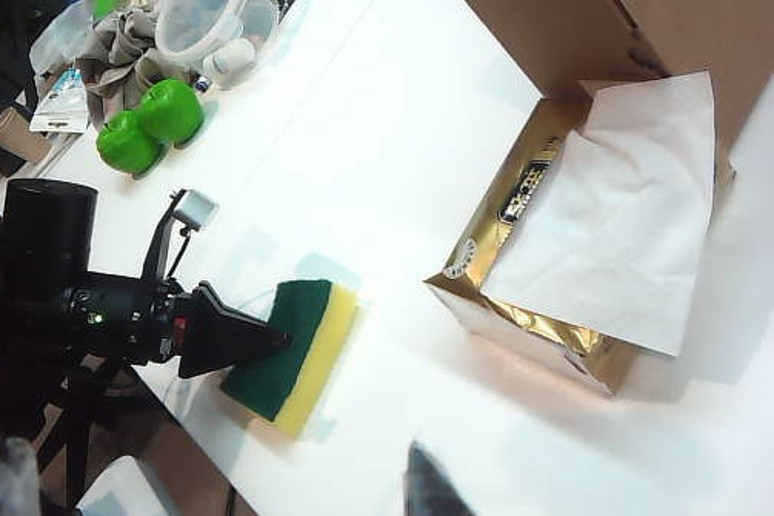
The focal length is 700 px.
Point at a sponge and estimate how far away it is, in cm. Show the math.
Pixel: (279, 385)
Opposite edges: (257, 414), (332, 284)
Size in pixels = sqrt((332 - 257)^2 + (414 - 284)^2) = 150 px
Actual size ≈ 10.3 cm
Distance from the camera = focal length * actual size / size in pixels = 700 * 10.3 / 150 = 48.1 cm
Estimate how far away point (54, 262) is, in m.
0.47
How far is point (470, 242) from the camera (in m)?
0.37
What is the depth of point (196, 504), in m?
1.67
